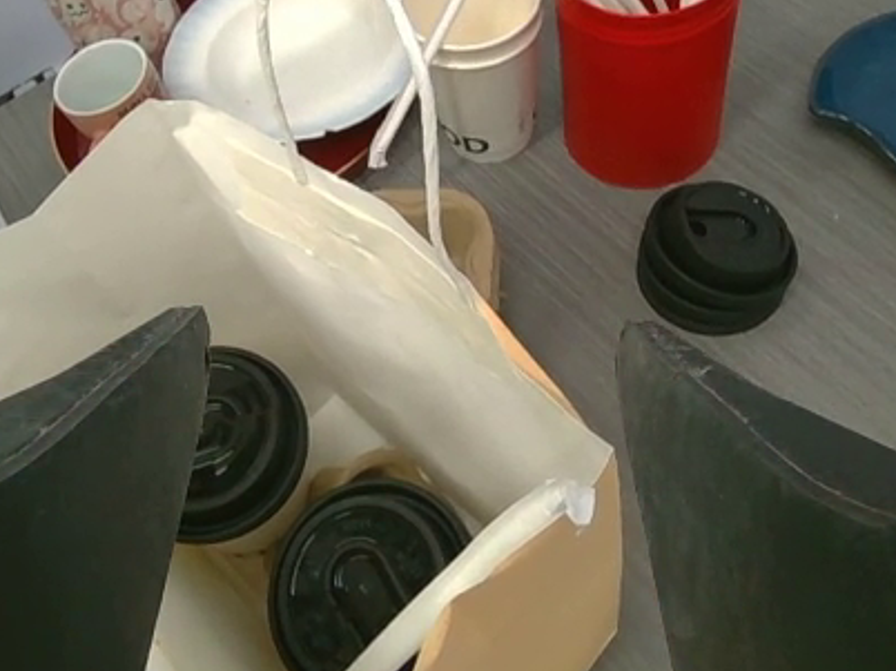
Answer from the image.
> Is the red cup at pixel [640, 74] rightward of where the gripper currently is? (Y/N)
Y
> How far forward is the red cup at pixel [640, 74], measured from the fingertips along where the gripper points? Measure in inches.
12.0 in
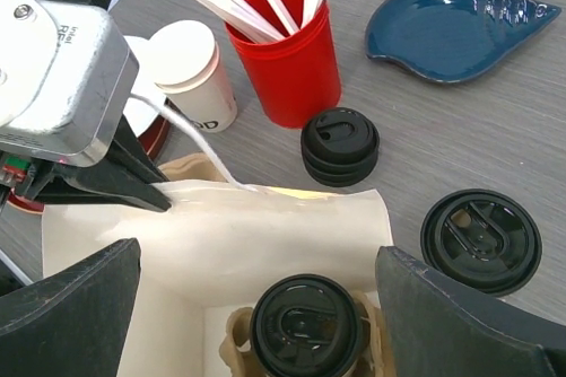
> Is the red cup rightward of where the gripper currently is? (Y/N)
Y
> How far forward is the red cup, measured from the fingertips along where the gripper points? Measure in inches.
12.9 in
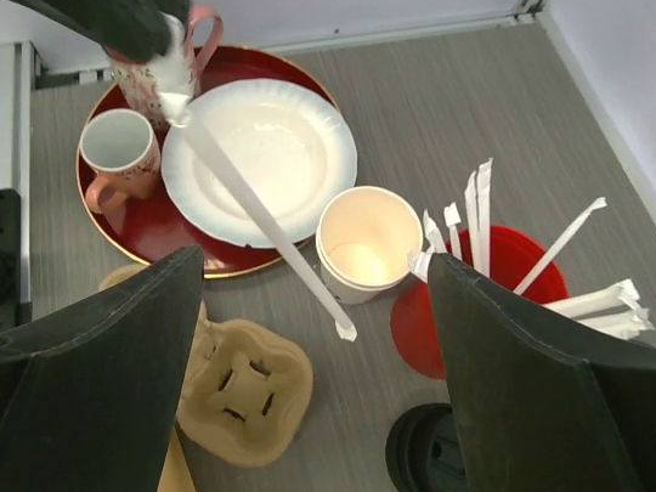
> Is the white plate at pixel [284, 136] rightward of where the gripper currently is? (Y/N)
N
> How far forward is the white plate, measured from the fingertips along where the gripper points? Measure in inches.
13.2 in
